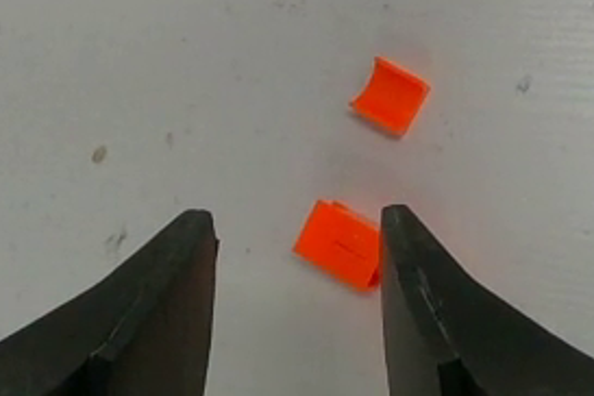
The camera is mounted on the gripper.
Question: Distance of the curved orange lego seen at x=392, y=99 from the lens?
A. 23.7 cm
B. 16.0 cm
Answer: A

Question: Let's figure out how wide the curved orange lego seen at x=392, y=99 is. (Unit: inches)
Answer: 0.6 in

